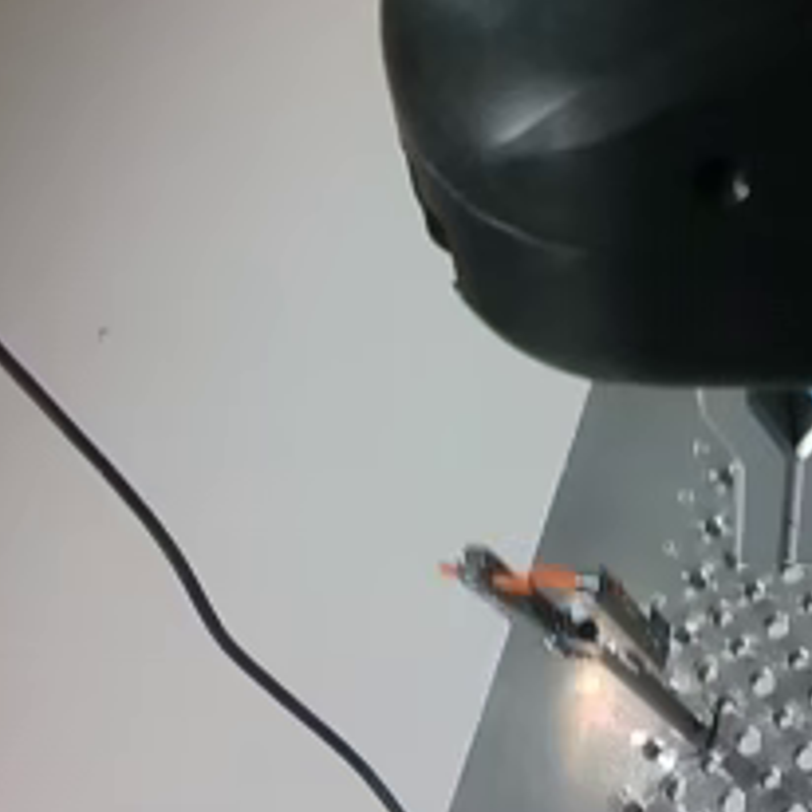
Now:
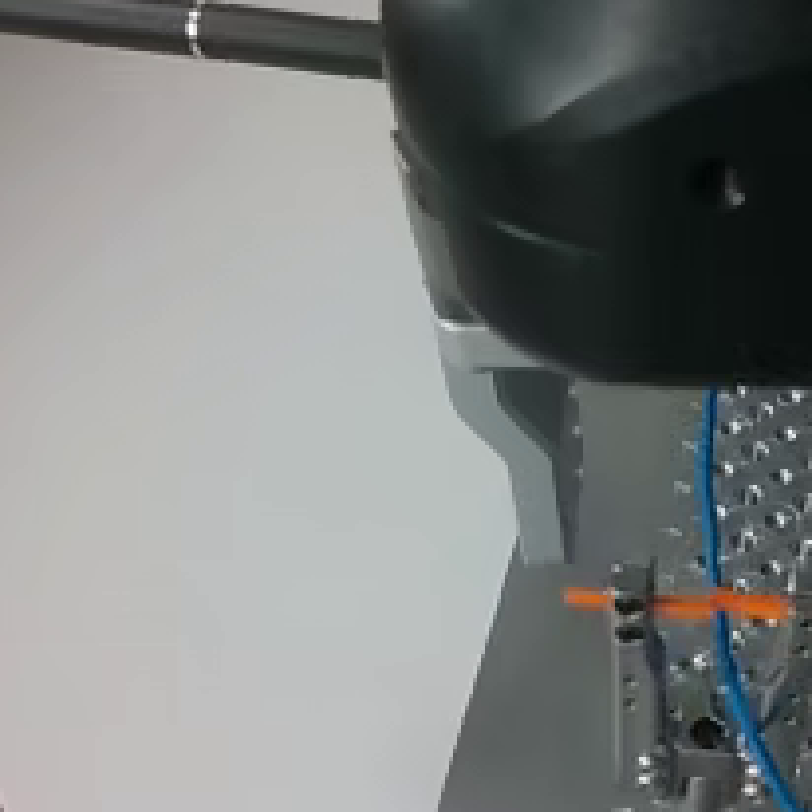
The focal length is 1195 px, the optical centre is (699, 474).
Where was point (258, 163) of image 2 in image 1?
out of view
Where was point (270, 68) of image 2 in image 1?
out of view
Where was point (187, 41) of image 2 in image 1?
out of view
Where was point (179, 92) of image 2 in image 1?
out of view
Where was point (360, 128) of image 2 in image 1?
out of view
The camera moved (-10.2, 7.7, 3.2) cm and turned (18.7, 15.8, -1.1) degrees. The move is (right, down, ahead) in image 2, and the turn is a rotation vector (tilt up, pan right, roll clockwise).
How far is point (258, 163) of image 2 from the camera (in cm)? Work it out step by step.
Match in image 1: out of view, so can't triangulate
Depth ≈ 56.7 cm
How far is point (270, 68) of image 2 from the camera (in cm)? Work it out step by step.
Match in image 1: out of view, so can't triangulate
Depth ≈ 63.9 cm
